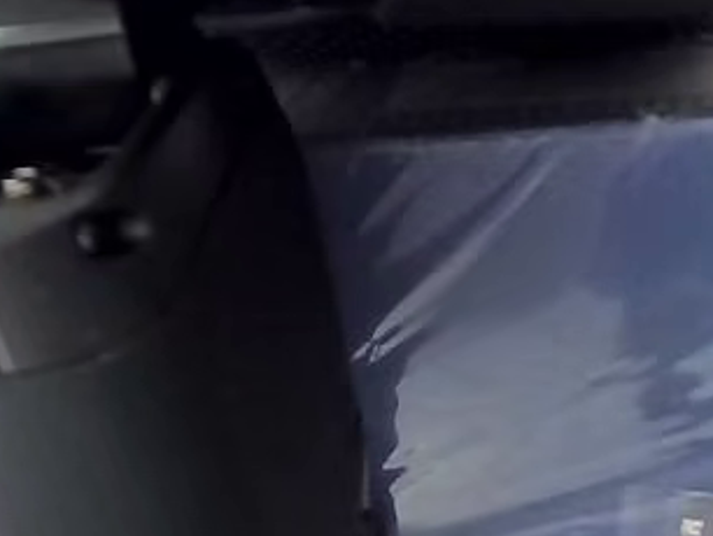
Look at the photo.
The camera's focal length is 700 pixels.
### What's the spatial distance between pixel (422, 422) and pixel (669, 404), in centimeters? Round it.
Approximately 3 centimeters.

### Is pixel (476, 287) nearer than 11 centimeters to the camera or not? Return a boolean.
True

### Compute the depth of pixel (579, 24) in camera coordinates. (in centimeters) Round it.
Approximately 6 centimeters.

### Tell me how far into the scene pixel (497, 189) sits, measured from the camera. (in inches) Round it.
Approximately 3 inches.

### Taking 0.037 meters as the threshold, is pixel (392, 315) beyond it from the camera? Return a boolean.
True

